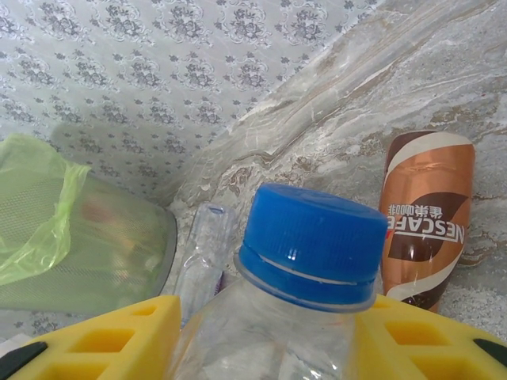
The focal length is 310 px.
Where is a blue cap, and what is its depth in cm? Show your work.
Position in the image: (312, 247)
Edges: (245, 229), (377, 268)
Size in the image = √((377 − 245)² + (268 − 229)²) = 138 px
True size ≈ 3.1 cm
Distance = focal length × true size / size in the image = 310 × 3.1 / 138 = 7.0 cm
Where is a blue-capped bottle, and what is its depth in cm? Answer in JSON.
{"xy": [280, 324], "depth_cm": 7.0}
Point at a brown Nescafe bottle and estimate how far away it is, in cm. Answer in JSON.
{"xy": [425, 201], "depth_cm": 20.3}
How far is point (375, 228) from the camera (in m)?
0.067
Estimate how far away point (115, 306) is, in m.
0.514
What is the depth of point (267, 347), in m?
0.070
